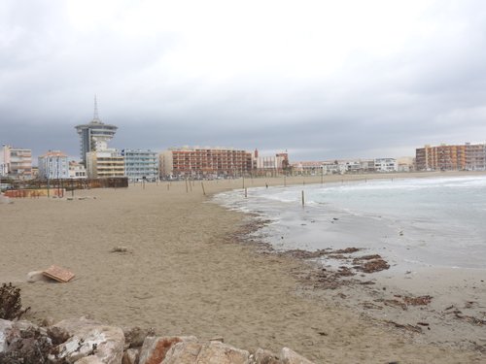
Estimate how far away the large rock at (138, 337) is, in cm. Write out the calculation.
Opposite edges: (124, 334), (152, 334)
Actual span ≈ 33.4 cm
Apparent span = 152 − 124 = 28 px
Focal length ≈ 380 px
Distance from the camera = focal length × actual span ÷ apparent span = 380 × 33.4 ÷ 28 = 453.3 cm
